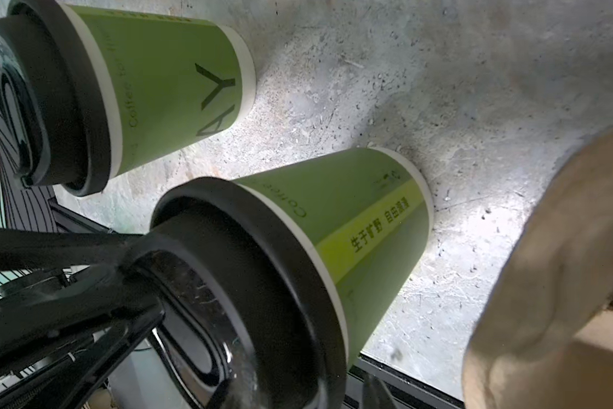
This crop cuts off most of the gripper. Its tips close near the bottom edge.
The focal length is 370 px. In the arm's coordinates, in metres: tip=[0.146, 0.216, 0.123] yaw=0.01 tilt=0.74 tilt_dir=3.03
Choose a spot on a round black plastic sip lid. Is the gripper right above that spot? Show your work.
Round black plastic sip lid: pixel (44, 78)
Where the gripper would land: (294, 400)
Gap right in the image ≈ -0.132 m
Gap up in the image ≈ 0.064 m
Image right, in the arm's axes = (cos(yaw), sin(yaw)) = (cos(0.01), sin(0.01)) = (1.000, 0.010)
Image up, in the arm's axes = (-sin(yaw), cos(yaw)) = (-0.010, 1.000)
Move = gap right × image right + gap up × image up = -0.132 × (1.000, 0.010) + 0.064 × (-0.010, 1.000) = (-0.133, 0.063) m
Goal = tip + move = (0.146, 0.216) + (-0.133, 0.063) = (0.013, 0.279) m
Length of the move = √((-0.133)² + 0.063²) = 0.147 m
Lined up (within 0.02 m)? 0.147 ≥ 0.02, so no
